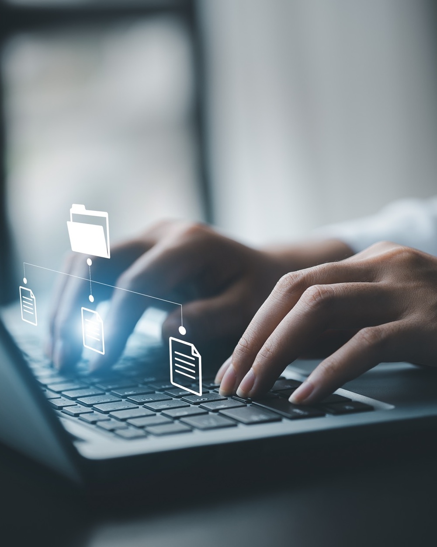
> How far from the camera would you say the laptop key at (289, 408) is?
46.0 centimeters
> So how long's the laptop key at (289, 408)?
3.7 centimeters
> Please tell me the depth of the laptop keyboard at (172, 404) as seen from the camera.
48.2 centimeters
